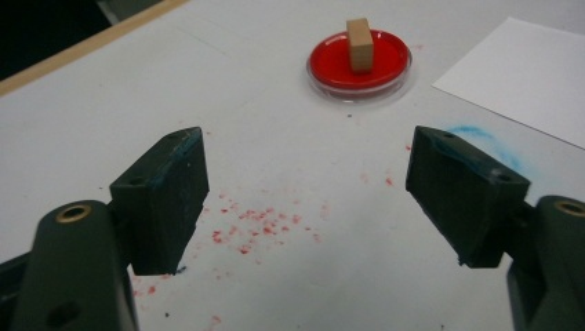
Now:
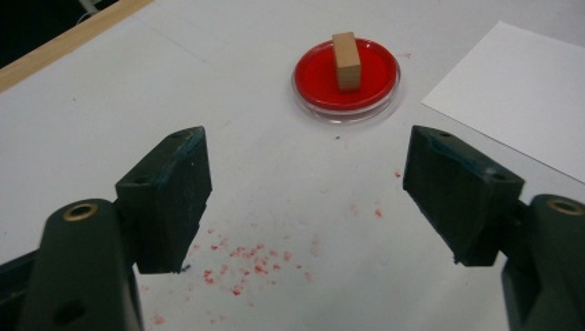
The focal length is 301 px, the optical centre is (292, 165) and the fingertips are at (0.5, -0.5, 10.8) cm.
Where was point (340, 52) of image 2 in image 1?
[354, 35]
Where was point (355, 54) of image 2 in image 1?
[369, 36]
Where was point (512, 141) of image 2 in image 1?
[524, 118]
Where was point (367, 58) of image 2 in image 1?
[379, 46]
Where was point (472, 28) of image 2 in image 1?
[482, 23]
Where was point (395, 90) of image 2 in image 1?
[406, 73]
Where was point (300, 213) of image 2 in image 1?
[310, 180]
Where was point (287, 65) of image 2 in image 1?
[303, 53]
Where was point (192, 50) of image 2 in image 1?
[213, 44]
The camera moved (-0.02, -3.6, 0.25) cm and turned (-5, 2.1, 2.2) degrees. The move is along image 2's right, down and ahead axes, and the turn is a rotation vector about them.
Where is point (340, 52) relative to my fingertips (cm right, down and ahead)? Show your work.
Match in image 1: (354, 35)
Lens distortion: small
Without the rotation = (354, 35) rotated by (5, -2.1, -2.2) degrees = (339, 1)
Parallax in y = 1 - 52 = -51 px
Pixels from centre = 1 - 165 = -164 px
Depth = (focal length * move down - pixels from centre * move ahead) / parallax = (301 * (-3.6) - (-164) * 0.25) / (-51) = (-1083.6 - (-41)) / (-51) = -1042.6 / (-51) = 20.4 cm
Right of the camera = (x - centre x) * depth / focal length = (340 - 292) * 20.4 / 301 = 3.3 cm
Down from the camera = (y - centre y) * depth / focal length = (52 - 165) * 20.4 / 301 = -7.7 cm
Offset = (right, down, depth) - fingertips = (3.3, -7.7, 20.4) - (0.5, -0.5, 10.8) = (2.8, -7.2, 9.6) cm
Would the fingertips close on that exact spot? no
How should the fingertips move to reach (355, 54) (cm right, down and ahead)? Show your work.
Match in image 1: (369, 36)
Lens distortion: small
Without the rotation = (369, 36) rotated by (5, -2.1, -2.2) degrees = (355, 2)
Parallax in y = 2 - 54 = -52 px
Pixels from centre = 2 - 165 = -163 px
Depth = (focal length * move down - pixels from centre * move ahead) / parallax = (301 * (-3.6) - (-163) * 0.25) / (-52) = (-1083.6 - (-40.75)) / (-52) = -1042.85 / (-52) = 20.1 cm
Right of the camera = (x - centre x) * depth / focal length = (355 - 292) * 20.1 / 301 = 4.2 cm
Down from the camera = (y - centre y) * depth / focal length = (54 - 165) * 20.1 / 301 = -7.4 cm
Offset = (right, down, depth) - fingertips = (4.2, -7.4, 20.1) - (0.5, -0.5, 10.8) = (3.7, -6.9, 9.3) cm
Would the fingertips close on that exact spot? no
